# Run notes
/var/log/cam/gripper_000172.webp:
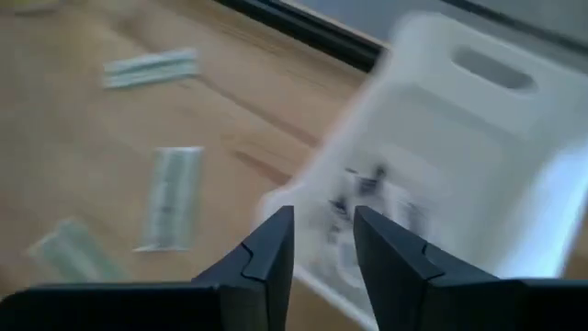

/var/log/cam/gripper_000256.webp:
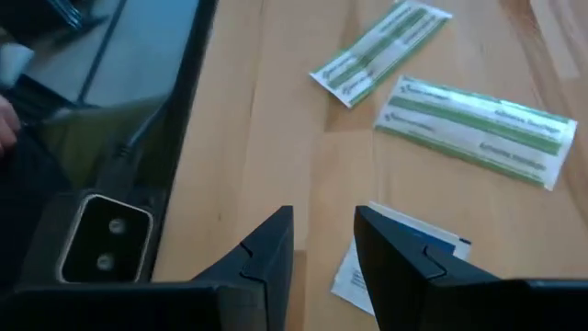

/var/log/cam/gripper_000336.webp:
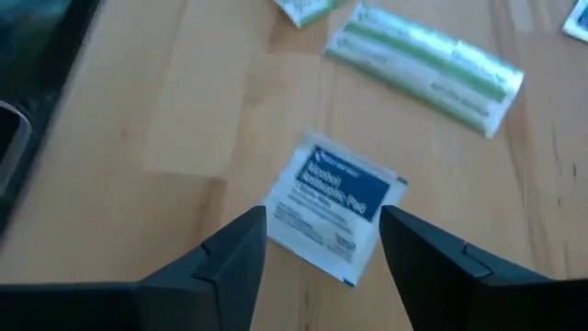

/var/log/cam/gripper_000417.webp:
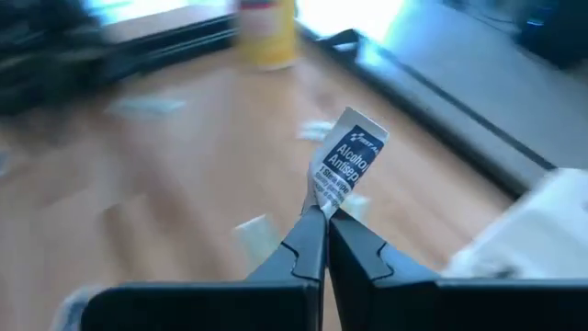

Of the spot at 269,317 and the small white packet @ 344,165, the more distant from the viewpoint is the small white packet @ 344,165.
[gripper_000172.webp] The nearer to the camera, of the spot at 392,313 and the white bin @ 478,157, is the spot at 392,313.
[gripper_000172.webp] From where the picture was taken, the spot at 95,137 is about 27.3 centimetres away.
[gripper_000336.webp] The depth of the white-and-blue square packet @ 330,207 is 12.2 centimetres.
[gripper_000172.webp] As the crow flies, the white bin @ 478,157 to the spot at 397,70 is 9.7 centimetres.
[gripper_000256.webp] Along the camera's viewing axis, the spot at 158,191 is 19.5 centimetres out.
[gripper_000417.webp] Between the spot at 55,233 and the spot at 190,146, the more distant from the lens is the spot at 190,146.
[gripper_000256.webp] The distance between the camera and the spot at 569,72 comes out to 15.2 centimetres.
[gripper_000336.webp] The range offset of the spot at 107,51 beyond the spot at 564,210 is 4.0 centimetres.
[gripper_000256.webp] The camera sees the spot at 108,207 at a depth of 15.2 centimetres.
